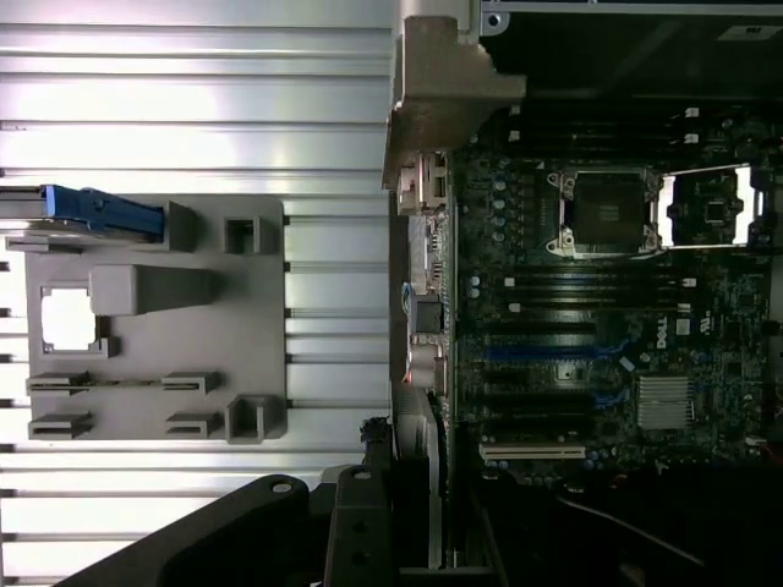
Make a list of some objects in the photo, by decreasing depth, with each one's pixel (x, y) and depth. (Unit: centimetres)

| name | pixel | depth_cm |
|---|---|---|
| blue connector | [494, 352] | 40.0 |
| silver heat sink | [664, 401] | 39.9 |
| green computer motherboard | [604, 269] | 39.7 |
| blue connector | [99, 210] | 28.4 |

